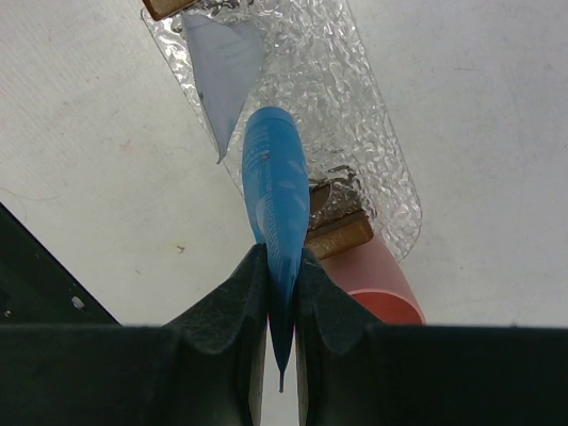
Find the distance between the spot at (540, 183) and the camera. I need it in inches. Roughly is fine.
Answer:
13
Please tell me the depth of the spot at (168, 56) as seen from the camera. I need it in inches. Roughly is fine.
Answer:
9
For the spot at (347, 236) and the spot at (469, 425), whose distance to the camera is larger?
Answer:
spot at (347, 236)
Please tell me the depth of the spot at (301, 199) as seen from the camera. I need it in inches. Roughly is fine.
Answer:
6
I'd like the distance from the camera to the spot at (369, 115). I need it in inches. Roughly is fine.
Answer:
12
